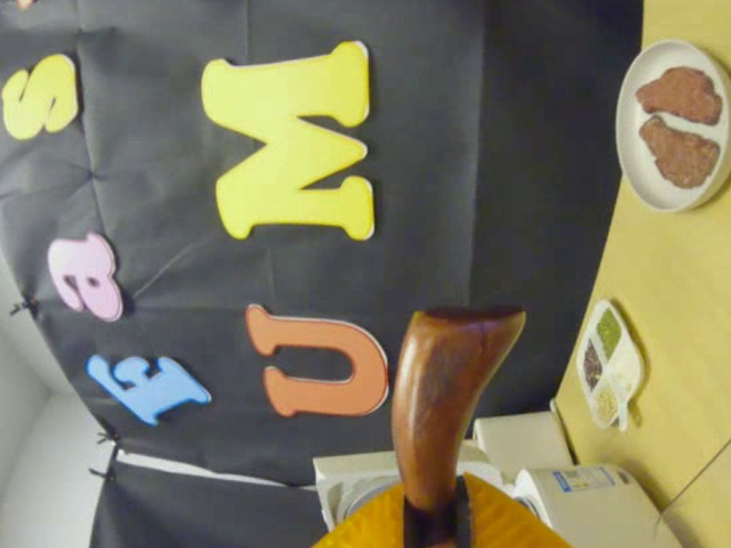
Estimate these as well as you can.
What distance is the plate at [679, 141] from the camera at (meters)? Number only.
0.346

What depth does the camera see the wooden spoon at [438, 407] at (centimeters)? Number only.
9.6

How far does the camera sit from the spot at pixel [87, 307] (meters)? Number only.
0.920

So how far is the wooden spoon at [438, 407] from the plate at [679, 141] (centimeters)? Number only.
44.5

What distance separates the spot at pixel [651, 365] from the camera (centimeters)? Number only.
43.5

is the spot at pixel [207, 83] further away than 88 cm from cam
No

